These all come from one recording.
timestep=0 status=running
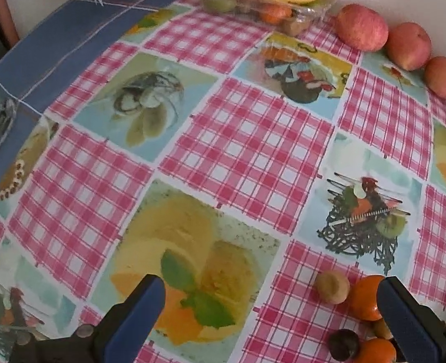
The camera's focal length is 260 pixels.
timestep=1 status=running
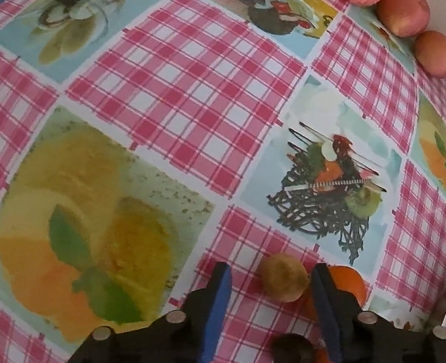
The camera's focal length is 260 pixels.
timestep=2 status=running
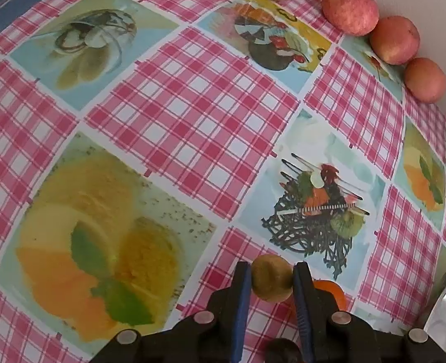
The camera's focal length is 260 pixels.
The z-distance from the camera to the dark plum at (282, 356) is thirteen centimetres.
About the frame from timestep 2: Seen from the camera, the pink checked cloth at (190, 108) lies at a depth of eighteen centimetres.
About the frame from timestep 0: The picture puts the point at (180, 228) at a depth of nineteen centimetres.
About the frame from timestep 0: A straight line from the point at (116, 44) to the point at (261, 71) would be twenty centimetres long.
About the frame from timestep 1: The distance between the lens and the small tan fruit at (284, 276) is twelve centimetres.
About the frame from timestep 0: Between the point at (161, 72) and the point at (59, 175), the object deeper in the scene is the point at (161, 72).
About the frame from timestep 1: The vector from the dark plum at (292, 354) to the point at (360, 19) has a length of thirty-four centimetres.
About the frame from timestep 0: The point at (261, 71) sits twenty-six centimetres from the camera.
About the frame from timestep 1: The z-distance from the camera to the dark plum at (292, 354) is eleven centimetres.
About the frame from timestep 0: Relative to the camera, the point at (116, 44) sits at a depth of twenty-eight centimetres.
